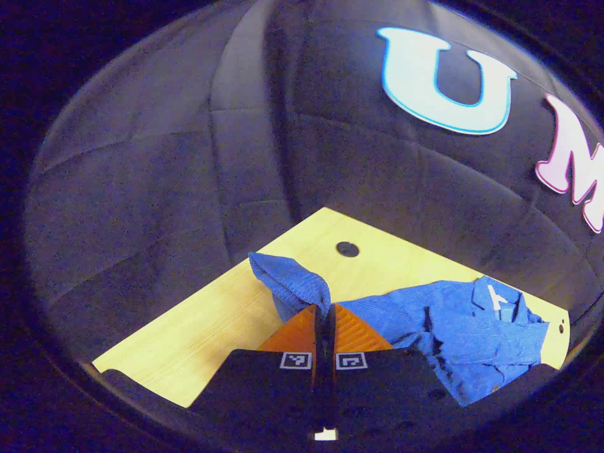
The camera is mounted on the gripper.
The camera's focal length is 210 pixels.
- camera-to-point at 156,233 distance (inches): 20.2
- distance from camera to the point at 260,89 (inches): 17.4
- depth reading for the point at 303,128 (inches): 18.4
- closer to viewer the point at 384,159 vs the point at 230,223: point at 384,159
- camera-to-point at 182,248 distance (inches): 23.4
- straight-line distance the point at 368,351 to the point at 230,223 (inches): 26.6
